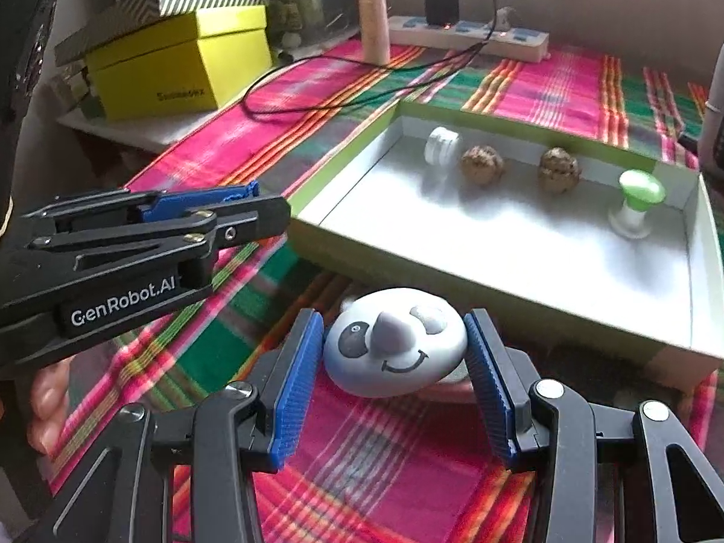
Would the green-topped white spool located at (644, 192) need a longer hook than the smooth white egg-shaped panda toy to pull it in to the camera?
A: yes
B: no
A: yes
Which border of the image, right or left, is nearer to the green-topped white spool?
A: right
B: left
A: right
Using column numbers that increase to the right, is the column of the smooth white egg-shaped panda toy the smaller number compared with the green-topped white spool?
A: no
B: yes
B: yes
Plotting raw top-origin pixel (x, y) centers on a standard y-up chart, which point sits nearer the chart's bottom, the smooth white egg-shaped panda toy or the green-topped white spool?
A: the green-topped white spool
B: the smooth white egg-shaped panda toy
A: the green-topped white spool
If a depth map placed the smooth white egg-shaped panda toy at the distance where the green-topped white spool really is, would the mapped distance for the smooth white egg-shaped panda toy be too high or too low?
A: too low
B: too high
B: too high
